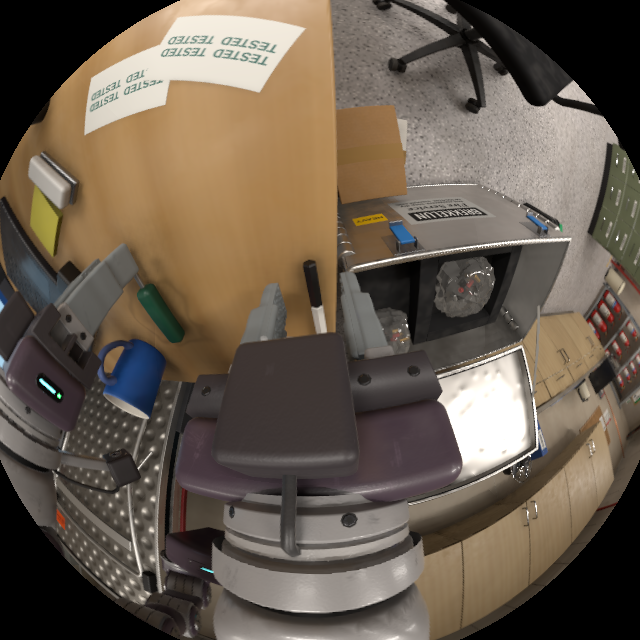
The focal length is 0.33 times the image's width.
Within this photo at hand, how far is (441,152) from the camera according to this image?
0.578 metres

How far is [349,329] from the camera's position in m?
0.103

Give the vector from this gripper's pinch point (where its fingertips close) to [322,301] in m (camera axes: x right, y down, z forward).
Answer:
(0.009, 0.003, 0.041)

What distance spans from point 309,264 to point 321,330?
75 mm

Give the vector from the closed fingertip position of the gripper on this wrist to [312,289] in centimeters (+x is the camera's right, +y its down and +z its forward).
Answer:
(0.0, -0.5, 1.6)

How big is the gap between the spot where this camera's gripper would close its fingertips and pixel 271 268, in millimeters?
43

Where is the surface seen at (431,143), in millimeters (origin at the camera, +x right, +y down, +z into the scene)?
(454, -719, 556)

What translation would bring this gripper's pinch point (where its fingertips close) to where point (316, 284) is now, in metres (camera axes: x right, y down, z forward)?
(0.003, -0.009, 0.014)

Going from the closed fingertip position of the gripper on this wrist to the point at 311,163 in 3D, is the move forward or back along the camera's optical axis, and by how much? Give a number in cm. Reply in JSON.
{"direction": "back", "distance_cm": 4.6}

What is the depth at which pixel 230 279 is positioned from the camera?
173 mm

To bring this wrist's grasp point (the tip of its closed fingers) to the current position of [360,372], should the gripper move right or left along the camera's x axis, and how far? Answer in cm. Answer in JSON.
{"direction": "right", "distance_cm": 2.0}

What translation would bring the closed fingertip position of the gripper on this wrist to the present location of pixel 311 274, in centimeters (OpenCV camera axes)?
(0.0, -1.5, 0.5)

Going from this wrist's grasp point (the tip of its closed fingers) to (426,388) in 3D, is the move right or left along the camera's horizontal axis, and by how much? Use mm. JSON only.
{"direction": "right", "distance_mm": 41}

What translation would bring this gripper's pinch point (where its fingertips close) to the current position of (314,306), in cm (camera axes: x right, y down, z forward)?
(0.1, 0.8, 3.1)

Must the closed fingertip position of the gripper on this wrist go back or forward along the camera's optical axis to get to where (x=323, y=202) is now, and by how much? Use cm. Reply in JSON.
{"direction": "back", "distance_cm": 2.5}

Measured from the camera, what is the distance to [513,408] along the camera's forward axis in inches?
23.18

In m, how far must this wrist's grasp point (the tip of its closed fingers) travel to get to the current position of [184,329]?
0.170

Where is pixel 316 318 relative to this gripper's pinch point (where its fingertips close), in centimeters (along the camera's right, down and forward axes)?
(0.3, 1.9, 4.2)
